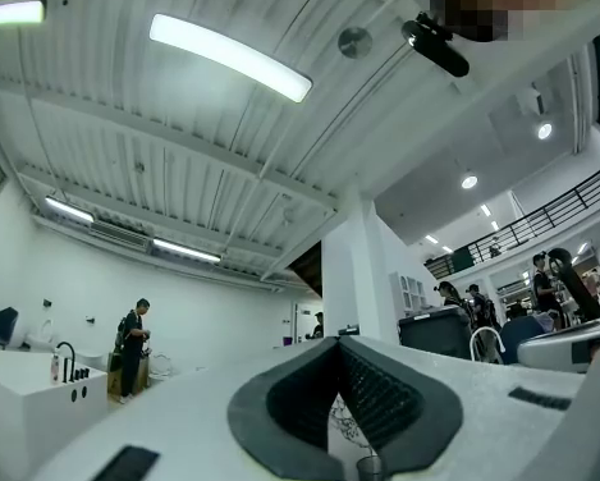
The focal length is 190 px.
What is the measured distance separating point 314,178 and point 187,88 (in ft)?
5.263

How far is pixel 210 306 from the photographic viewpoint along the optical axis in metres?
4.146

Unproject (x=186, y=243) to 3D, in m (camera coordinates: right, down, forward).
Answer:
(-2.261, 0.064, 3.648)

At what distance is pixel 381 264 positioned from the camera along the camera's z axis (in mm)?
1643

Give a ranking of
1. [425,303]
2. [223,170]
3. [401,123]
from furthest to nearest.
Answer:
[425,303] > [223,170] > [401,123]

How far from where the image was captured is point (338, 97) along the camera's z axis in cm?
142.2

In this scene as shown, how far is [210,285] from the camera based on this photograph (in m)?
4.356

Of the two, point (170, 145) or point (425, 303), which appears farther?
point (425, 303)

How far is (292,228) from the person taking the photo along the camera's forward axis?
316.1cm

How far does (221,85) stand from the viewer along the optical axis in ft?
4.460

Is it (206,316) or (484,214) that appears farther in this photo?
(484,214)

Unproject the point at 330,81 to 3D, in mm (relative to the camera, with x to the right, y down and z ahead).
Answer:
(208, -1311, 1303)

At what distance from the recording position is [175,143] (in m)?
1.627

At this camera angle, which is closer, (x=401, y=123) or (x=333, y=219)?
(x=401, y=123)

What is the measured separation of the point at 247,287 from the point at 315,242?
2.640 metres

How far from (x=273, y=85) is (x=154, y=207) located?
281.9cm

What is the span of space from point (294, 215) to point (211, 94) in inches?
73.11

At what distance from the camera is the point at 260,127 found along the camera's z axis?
171.3cm

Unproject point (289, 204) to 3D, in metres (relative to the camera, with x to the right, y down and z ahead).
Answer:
(-0.147, -0.505, 2.663)

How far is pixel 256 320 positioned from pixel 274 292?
879 millimetres

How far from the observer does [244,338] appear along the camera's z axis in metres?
4.187

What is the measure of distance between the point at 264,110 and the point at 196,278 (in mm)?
3947

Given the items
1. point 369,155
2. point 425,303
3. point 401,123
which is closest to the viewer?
point 401,123
